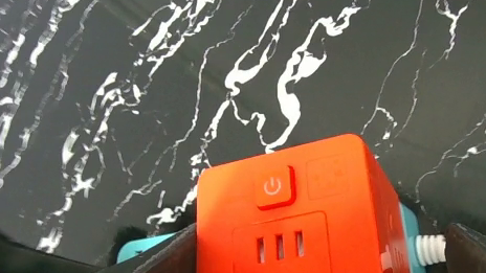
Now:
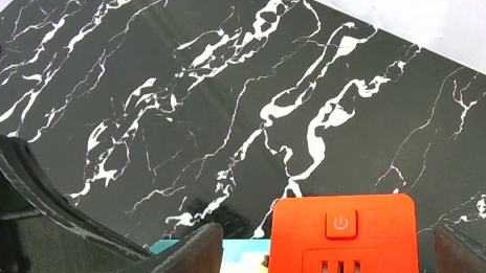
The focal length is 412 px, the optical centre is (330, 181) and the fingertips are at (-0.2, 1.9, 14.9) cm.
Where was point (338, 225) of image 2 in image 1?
[269, 190]
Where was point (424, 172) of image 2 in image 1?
[416, 105]
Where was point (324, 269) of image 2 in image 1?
[260, 248]
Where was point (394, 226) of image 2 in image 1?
[340, 178]
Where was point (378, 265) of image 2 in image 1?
[324, 232]
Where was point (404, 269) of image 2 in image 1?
[358, 233]
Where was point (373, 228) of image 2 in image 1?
[314, 186]
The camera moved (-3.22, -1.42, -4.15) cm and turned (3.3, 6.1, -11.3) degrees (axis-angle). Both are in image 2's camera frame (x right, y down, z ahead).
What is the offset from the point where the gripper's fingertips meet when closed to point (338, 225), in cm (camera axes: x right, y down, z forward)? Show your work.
Same point in image 1: (269, 190)
Lens distortion: small
With the camera's turn undone = (269, 190) rotated by (-3.3, -6.1, 11.3) degrees = (220, 197)
Shift in x = 220 - 338 = -118 px
Pixels from centre = 220 - 330 = -110 px
Depth = (focal length · move right - pixels from centre · move ahead) / shift = (412 · (-3.22) - (-110) · (-4.15)) / (-118) = (-1326.64 - 456.5) / (-118) = -1783.14 / (-118) = 15.1 cm
Right of the camera = (x - centre x) · depth / focal length = (338 - 330) · 15.1 / 412 = 0.3 cm
Down from the camera = (y - centre y) · depth / focal length = (225 - 181) · 15.1 / 412 = 1.6 cm
From the fingertips = (right, down, depth) - fingertips = (0.3, 1.6, 15.1) - (-0.2, 1.9, 14.9) = (0.5, -0.3, 0.2) cm
Would closing now pinch that exact spot? yes
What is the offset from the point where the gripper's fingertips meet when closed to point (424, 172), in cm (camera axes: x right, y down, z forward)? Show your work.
Same point in image 1: (416, 105)
Lens distortion: small
With the camera's turn undone = (416, 105) rotated by (-3.3, -6.1, 11.3) degrees = (381, 144)
Shift in x = 381 - 424 = -43 px
Pixels from centre = 381 - 330 = 51 px
Depth = (focal length · move right - pixels from centre · move ahead) / shift = (412 · (-3.22) - 51 · (-4.15)) / (-43) = (-1326.64 - (-211.65)) / (-43) = -1114.99 / (-43) = 25.9 cm
Right of the camera = (x - centre x) · depth / focal length = (424 - 330) · 25.9 / 412 = 5.9 cm
Down from the camera = (y - centre y) · depth / focal length = (172 - 181) · 25.9 / 412 = -0.6 cm
From the fingertips = (right, down, depth) - fingertips = (5.9, -0.6, 25.9) - (-0.2, 1.9, 14.9) = (6.1, -2.5, 11.0) cm
Would closing now pinch that exact spot? no
